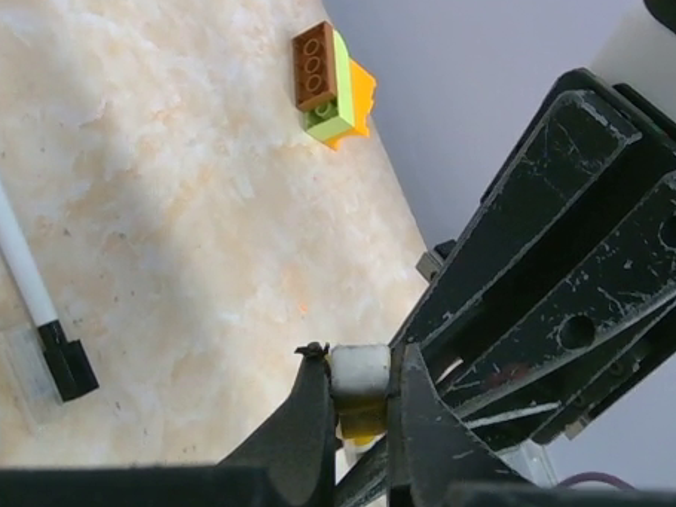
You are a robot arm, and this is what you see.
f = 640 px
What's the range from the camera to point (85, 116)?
32.2 centimeters
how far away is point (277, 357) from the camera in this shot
38.8 centimeters
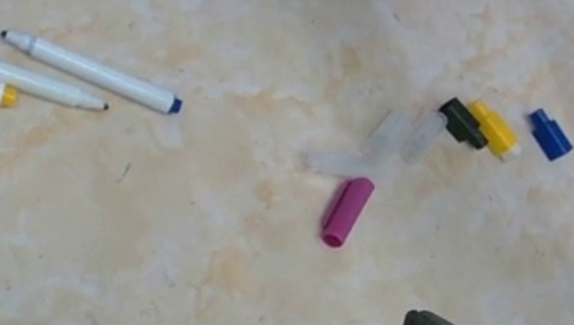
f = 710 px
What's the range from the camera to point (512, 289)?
41.8 centimeters
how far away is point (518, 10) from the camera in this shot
54.2 centimeters
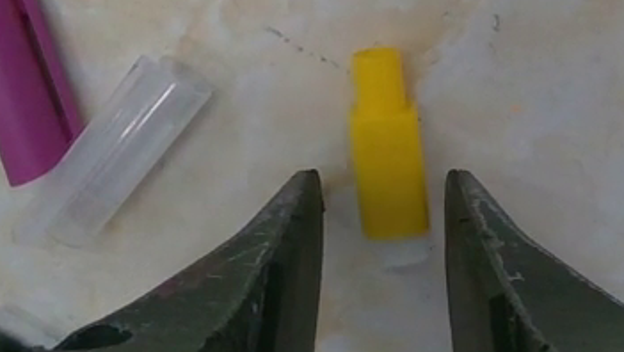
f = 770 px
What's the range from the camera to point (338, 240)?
16.1 centimeters
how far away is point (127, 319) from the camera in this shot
8.6 centimeters
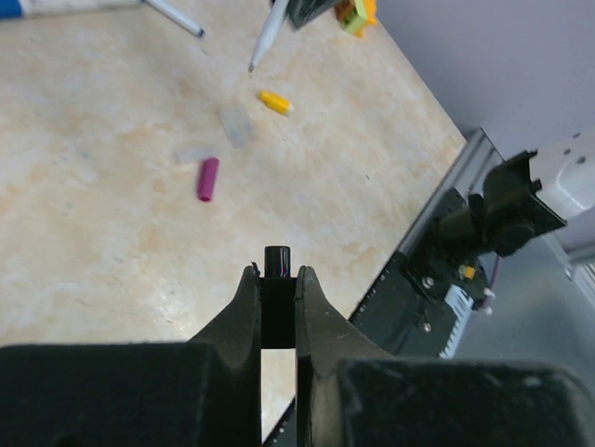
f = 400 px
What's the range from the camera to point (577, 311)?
70.2 centimeters
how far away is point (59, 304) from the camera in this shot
26.0 centimeters
